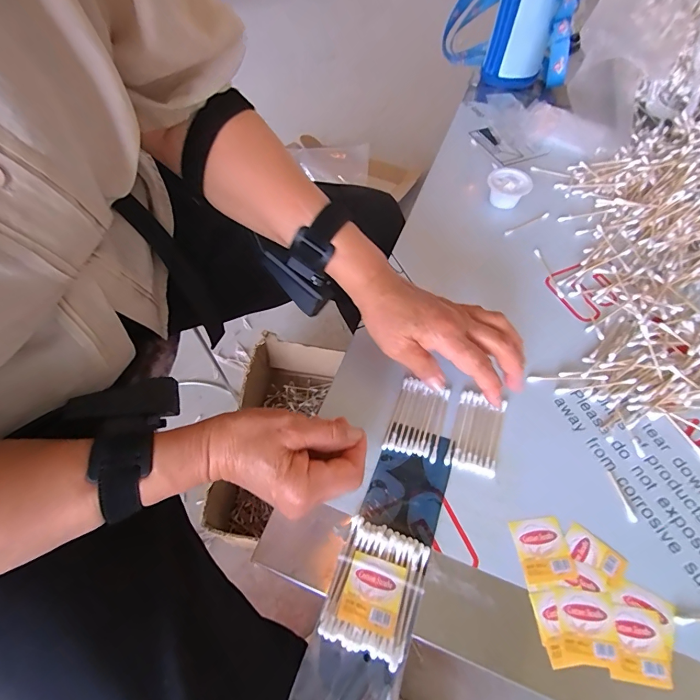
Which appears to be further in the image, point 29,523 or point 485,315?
point 485,315

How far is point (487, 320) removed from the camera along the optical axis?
33.1 cm

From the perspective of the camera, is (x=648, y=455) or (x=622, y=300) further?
(x=622, y=300)

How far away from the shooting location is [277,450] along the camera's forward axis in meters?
0.257

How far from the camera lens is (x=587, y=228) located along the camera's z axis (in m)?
0.487

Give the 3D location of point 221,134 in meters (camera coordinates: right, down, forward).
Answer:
(-0.097, -0.162, 0.297)

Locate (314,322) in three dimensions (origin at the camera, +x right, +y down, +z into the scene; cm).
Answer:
(-8.7, -6.9, 97.1)

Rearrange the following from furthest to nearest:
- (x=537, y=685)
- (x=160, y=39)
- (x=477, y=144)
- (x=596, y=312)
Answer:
(x=477, y=144)
(x=596, y=312)
(x=537, y=685)
(x=160, y=39)

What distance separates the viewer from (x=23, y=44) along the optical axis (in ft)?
0.569

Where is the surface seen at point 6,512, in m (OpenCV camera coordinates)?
(-0.188, 0.089, 0.215)

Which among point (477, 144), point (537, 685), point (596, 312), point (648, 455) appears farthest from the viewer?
point (477, 144)

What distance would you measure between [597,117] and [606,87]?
6.0 cm

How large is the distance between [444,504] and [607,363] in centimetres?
21.2

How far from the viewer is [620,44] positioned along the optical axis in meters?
0.510

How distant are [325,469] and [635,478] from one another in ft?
0.875

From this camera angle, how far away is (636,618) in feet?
0.908

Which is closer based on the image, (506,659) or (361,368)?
(506,659)

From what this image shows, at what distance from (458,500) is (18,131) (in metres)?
0.352

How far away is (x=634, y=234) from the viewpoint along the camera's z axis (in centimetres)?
47.1

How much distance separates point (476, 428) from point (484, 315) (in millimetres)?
100

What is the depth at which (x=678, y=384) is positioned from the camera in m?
0.358

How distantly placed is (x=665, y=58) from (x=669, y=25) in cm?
6.1

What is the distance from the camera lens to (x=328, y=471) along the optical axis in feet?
0.858
